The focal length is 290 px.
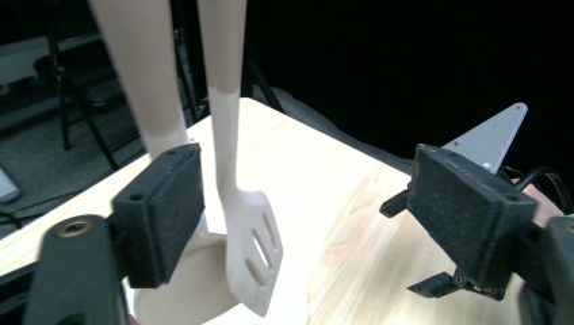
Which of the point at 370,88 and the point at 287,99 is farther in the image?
the point at 287,99

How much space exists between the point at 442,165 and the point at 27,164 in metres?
1.671

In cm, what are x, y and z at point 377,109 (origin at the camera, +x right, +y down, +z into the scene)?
(41.3, -24.6, 134.3)

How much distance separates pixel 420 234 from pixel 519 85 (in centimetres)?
85.7

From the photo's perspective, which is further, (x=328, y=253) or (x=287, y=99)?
(x=287, y=99)

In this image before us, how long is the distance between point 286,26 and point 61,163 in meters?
1.205

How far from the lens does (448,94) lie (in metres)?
1.116

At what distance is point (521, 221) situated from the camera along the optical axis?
73mm

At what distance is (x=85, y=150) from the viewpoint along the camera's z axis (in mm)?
1364

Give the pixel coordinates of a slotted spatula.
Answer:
(253,259)

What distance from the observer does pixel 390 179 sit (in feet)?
1.721

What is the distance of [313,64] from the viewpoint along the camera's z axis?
144.1 centimetres

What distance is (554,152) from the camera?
3.317ft

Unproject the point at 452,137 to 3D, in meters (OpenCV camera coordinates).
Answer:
(0.681, -0.104, 1.200)

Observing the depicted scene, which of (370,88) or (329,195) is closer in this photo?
(329,195)

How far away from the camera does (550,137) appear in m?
0.994

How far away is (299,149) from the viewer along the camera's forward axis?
559 millimetres

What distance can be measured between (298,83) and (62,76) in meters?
1.021
